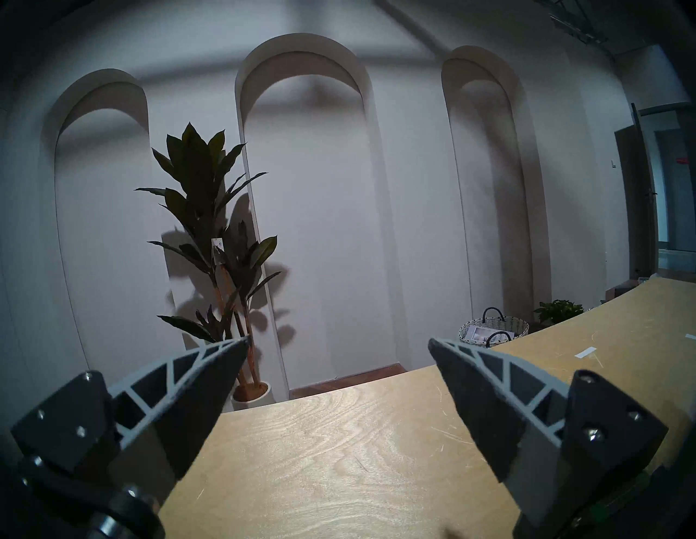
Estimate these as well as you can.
Tell me the distance from the viewpoint to point [227, 185]. No need to be exact. Answer in a sentence.
=> Point [227, 185] lies at roughly 1.4 m from the camera.
Find the real distance, not the image one, between point [227, 185] and point [559, 325]. No need to be exact. Answer in a sentence.
=> Point [227, 185] and point [559, 325] are 1.5 m apart.
Say the depth of point [455, 328]. No need to be exact. Answer in a sentence.
=> The camera depth at point [455, 328] is 1.8 m.
